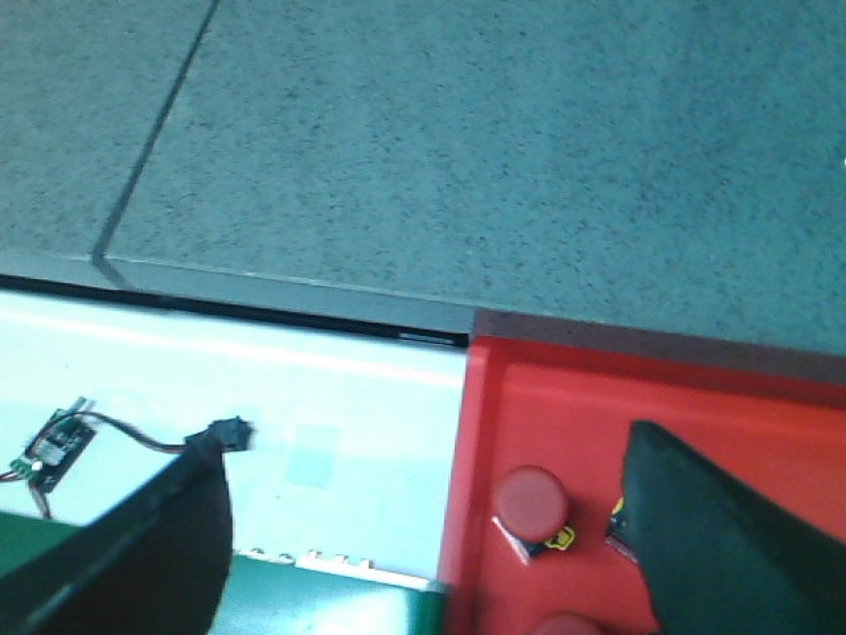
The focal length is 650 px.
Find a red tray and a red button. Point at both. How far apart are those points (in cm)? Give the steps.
Red tray: at (557, 409), depth: about 43.3 cm
Red button: at (530, 499), depth: about 33.5 cm
Offset across the image: about 4.6 cm
Depth offset = 43.3 - 33.5 = 9.8 cm
Distance = sqrt(offset across the image^2 + depth offset^2) = sqrt(4.6^2 + 9.8^2) = 10.8 cm
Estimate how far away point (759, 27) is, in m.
0.444
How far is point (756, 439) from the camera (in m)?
0.412
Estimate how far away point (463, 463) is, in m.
0.393
